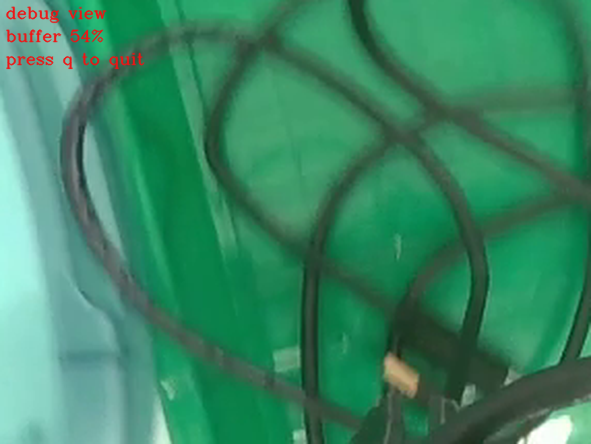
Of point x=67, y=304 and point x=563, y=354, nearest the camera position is point x=67, y=304.
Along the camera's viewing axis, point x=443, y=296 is 27 cm out.
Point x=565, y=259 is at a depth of 27 cm.
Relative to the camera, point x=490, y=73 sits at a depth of 28 cm.
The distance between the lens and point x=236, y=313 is 28 cm.
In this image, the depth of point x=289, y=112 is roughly 29 cm.
